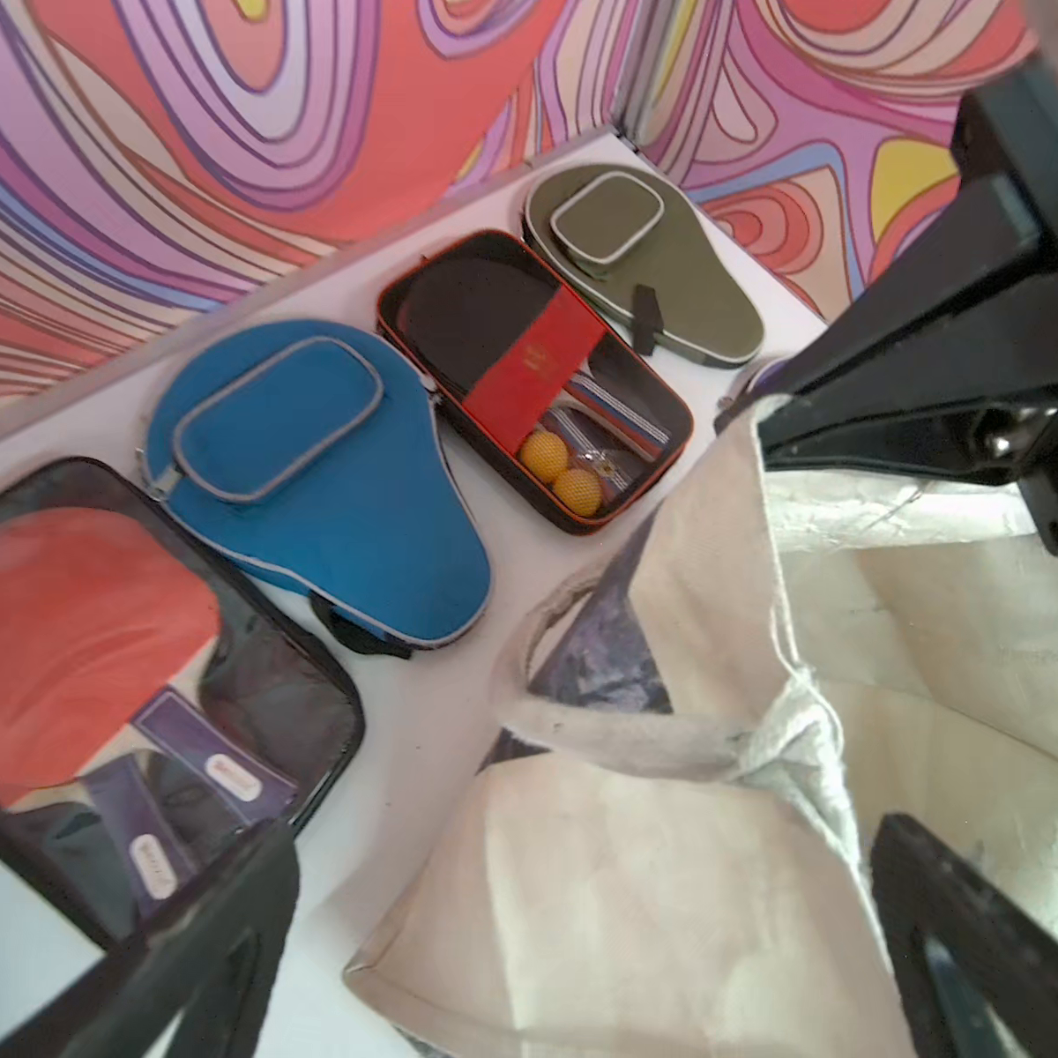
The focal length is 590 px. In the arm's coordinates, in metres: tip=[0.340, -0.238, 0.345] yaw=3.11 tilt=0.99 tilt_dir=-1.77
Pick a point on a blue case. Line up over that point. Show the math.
Blue case: pixel (295, 460)
Spot straight below the gripper: (454, 861)
Gap right in the picture ≈ -0.139 m
Gap up in the picture ≈ 0.241 m
Picture right, in the arm's axes = (cos(yaw), sin(yaw)) = (cos(3.11), sin(3.11)) = (-1.000, 0.032)
Picture up, in the arm's axes = (-sin(yaw), cos(yaw)) = (-0.032, -1.000)
Move = gap right * picture right + gap up * picture up = -0.139 * (-1.000, 0.032) + 0.241 * (-0.032, -1.000) = (0.131, -0.245) m
New position = tip + move = (0.340, -0.238) + (0.131, -0.245) = (0.471, -0.483) m
Length of the move = sqrt(0.131^2 + (-0.245)^2) = 0.278 m
Lined up before the move (within 0.02 m)? 0.278 >= 0.02, so no
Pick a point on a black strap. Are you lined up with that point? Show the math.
Black strap: pixel (360, 641)
Spot straight below the gripper: (454, 861)
Gap right in the picture ≈ -0.077 m
Gap up in the picture ≈ 0.128 m
Picture right, in the arm's axes = (cos(yaw), sin(yaw)) = (cos(3.11), sin(3.11)) = (-1.000, 0.032)
Picture up, in the arm's axes = (-sin(yaw), cos(yaw)) = (-0.032, -1.000)
Move = gap right * picture right + gap up * picture up = -0.077 * (-1.000, 0.032) + 0.128 * (-0.032, -1.000) = (0.073, -0.130) m
New position = tip + move = (0.340, -0.238) + (0.073, -0.130) = (0.413, -0.368) m
Length of the move = sqrt(0.073^2 + (-0.130)^2) = 0.149 m
Lined up (within 0.02 m)? 0.149 >= 0.02, so no
